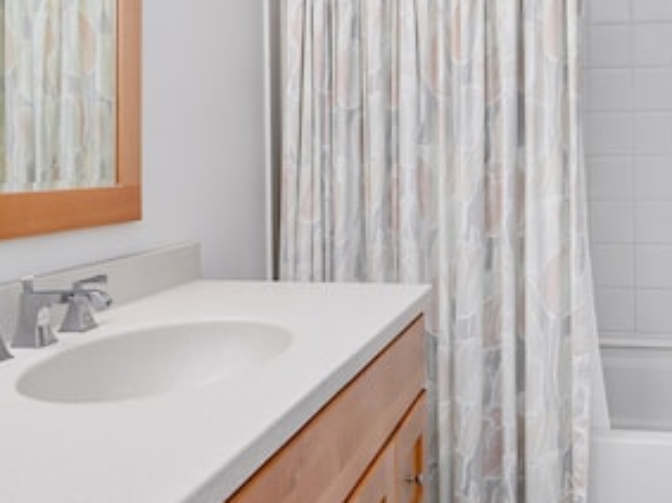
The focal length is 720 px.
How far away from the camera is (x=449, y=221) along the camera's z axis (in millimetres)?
1991

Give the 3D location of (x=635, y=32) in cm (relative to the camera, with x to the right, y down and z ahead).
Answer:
(117, -85, 260)

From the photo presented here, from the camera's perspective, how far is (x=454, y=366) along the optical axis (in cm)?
201

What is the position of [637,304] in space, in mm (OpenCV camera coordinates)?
(1188, 209, 2742)

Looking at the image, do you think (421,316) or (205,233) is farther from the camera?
(205,233)

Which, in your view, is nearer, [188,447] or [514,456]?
[188,447]

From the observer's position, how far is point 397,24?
1974mm

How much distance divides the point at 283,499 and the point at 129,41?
1.04m

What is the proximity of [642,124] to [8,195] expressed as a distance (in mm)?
2234

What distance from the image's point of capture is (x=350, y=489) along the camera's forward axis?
1.18 meters

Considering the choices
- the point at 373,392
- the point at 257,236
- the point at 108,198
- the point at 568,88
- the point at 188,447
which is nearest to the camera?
the point at 188,447

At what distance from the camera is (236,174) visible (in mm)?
2056

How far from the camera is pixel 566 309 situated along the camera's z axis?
1.90m

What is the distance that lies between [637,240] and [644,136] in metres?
0.41

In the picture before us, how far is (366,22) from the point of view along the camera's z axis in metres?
1.99

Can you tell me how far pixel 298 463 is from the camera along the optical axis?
96cm

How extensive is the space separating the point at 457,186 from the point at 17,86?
109 cm

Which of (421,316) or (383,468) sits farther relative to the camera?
(421,316)

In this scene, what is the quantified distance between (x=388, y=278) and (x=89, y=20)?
1.04 meters

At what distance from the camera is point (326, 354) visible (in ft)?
3.62

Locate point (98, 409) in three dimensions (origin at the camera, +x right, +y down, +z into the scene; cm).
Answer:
(-27, 18, 90)

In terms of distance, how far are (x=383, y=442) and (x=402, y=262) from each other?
2.43 ft

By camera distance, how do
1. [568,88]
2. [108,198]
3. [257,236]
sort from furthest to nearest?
[257,236]
[568,88]
[108,198]
